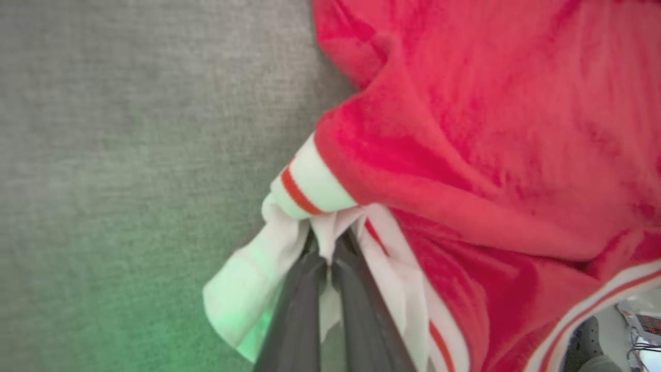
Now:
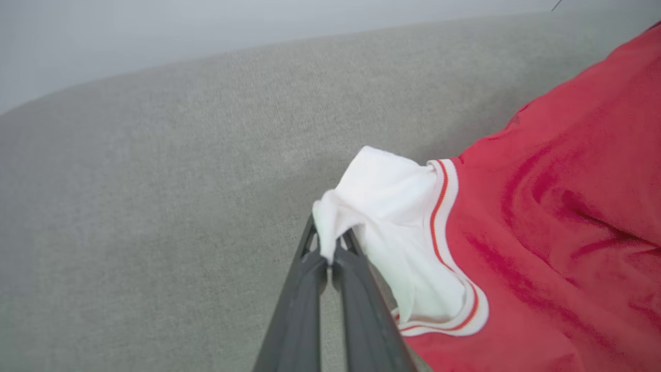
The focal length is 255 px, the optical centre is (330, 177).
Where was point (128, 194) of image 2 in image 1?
out of view
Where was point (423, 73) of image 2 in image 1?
out of view
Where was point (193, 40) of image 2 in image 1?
out of view
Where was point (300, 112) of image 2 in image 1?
out of view
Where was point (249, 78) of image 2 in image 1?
out of view
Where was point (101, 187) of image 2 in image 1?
out of view
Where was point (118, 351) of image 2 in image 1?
out of view
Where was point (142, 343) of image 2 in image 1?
out of view
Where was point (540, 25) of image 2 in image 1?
out of view
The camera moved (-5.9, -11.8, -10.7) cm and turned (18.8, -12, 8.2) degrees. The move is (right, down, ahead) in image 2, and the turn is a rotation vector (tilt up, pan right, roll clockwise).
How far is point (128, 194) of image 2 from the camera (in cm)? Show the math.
In image 1: out of view, so can't triangulate
Depth by eye ≈ 21.9 cm
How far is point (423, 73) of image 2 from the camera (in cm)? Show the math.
In image 1: out of view, so can't triangulate
Depth by eye ≈ 28.2 cm
